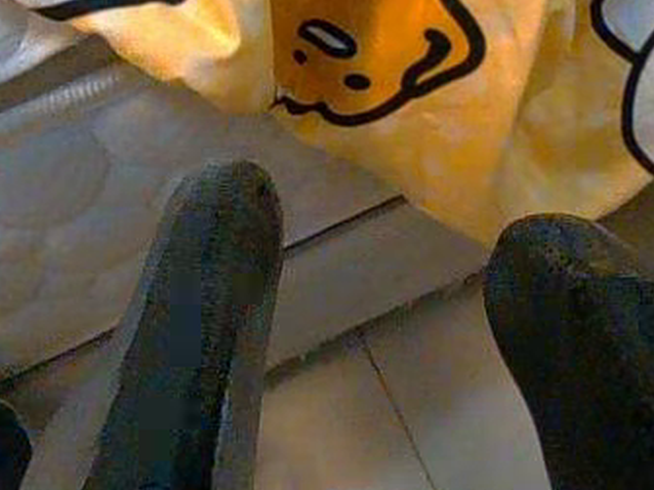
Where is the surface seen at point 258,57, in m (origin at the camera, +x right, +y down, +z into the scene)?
(-0.023, -0.063, 0.261)

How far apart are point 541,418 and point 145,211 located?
1.156ft

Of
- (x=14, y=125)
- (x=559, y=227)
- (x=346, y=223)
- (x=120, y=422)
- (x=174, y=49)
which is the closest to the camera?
(x=120, y=422)

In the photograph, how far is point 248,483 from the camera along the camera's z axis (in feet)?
0.267

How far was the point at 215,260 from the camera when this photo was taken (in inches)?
3.17

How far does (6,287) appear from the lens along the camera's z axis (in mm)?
439

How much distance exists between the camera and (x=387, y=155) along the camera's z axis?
34.9 centimetres

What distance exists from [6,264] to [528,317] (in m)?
0.378

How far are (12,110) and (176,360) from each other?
0.299 meters

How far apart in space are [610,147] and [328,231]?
0.194 m

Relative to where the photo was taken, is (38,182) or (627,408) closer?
(627,408)

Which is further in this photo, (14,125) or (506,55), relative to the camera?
(14,125)

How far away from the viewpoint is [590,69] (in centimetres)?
38.8

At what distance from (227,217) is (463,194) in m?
0.273

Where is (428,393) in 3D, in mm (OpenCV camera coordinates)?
(95, 138, 757)

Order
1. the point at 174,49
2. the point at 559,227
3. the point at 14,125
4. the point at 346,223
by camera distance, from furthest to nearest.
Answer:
the point at 346,223
the point at 14,125
the point at 174,49
the point at 559,227

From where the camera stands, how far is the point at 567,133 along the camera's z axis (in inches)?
15.56

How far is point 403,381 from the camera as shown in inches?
30.05

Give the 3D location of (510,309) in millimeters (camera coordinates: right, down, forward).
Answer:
(23, 8, 102)

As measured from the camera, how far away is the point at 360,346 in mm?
777

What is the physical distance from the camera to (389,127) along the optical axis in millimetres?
332

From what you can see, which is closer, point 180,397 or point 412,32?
point 180,397

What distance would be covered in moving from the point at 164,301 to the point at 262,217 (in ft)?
0.097
